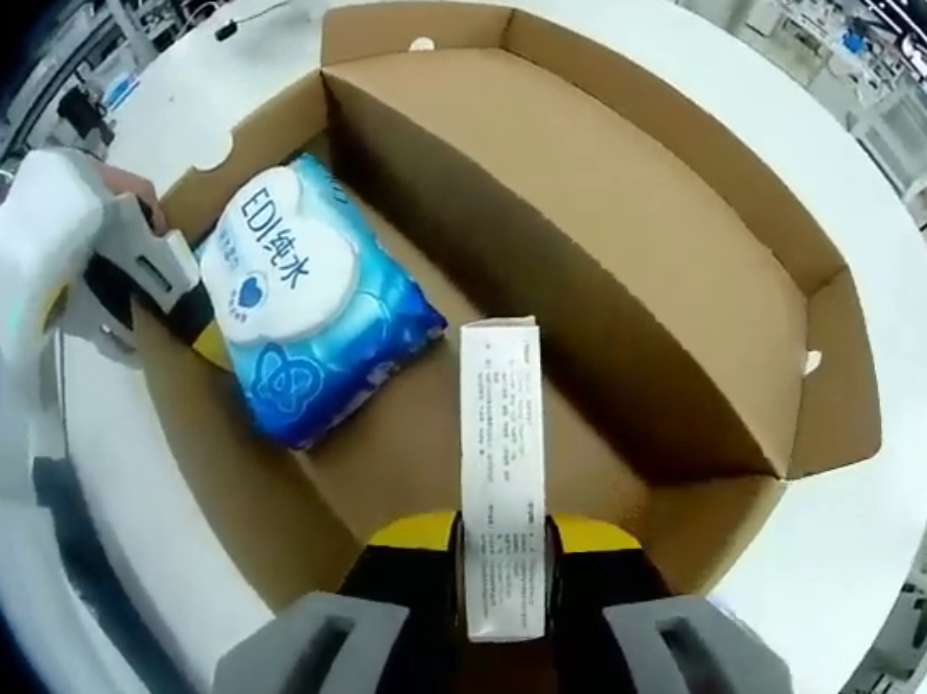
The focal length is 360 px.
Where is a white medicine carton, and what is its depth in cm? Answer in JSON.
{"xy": [500, 451], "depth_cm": 11.6}
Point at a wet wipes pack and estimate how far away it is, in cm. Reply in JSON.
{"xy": [306, 299], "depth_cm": 13.0}
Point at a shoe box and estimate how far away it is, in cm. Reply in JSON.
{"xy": [601, 267], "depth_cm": 10.2}
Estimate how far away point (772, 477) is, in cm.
8.8
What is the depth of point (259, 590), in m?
0.078
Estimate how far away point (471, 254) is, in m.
0.167
